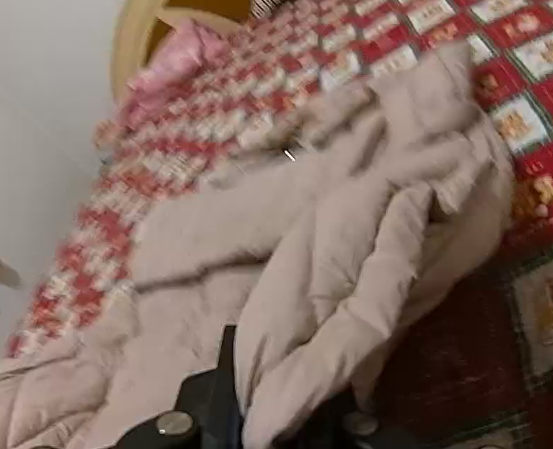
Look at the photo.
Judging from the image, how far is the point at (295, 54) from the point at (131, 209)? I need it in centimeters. 51.9 cm
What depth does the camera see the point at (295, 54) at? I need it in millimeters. 938 mm
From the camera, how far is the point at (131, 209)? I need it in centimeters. 97.7 cm
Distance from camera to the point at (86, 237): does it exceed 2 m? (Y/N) N
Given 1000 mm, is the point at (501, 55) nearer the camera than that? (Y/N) Y
